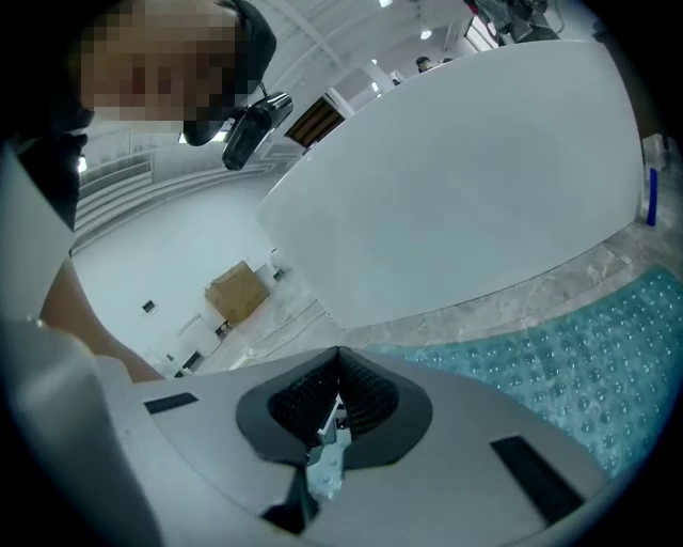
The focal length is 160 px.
The distance from the camera to the spot at column 469, row 227 is thirty-one centimetres.
The z-distance from the camera to the spot at column 398, row 126 is twenty-five centimetres.
Measured from the camera, the spot at column 296, row 151 is four hundred twenty-two centimetres away.
Depth-wise, of the spot at column 260, row 316 and the spot at column 288, row 233, the nearer is the spot at column 288, row 233.
Of the spot at column 279, row 200 and the spot at column 470, row 253, the one nearer the lens is the spot at column 470, row 253.
The Euclidean distance from the spot at column 279, row 200 to the spot at column 469, row 227 measures fifty centimetres.
The vector from the spot at column 260, row 316 to the spot at column 288, row 233 has a length of one hundred forty-eight centimetres.
